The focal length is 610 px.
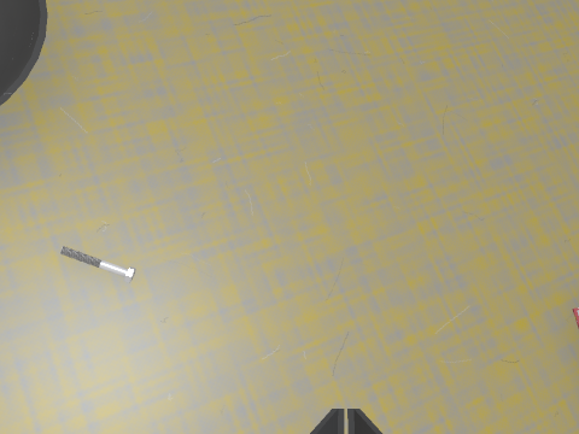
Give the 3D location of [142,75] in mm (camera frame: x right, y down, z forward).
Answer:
(-76, -73, 319)

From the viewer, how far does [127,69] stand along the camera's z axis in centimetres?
31.8

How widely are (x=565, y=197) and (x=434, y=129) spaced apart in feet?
0.301

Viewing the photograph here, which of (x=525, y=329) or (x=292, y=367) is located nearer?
(x=292, y=367)

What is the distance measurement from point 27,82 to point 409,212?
8.05 inches

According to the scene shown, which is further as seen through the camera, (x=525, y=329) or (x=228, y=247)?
(x=525, y=329)

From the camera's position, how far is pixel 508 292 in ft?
1.071

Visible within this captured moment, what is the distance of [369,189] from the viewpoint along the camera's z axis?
32.8cm

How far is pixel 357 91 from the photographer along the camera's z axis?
35.0 centimetres

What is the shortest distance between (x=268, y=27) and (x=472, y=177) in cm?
14.7

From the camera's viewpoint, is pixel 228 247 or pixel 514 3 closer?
pixel 228 247

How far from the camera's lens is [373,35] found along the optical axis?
368mm

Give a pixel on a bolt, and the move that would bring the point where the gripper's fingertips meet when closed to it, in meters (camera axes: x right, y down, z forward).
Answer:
(100,263), offset (-0.098, -0.033, 0.119)

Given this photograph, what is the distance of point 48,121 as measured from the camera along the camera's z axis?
29.7cm

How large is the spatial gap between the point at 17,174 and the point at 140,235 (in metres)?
0.061

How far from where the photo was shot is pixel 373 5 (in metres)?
0.377

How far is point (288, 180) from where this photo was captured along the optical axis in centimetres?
31.8

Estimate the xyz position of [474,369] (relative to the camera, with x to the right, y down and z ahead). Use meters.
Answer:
(0.095, 0.078, 0.305)
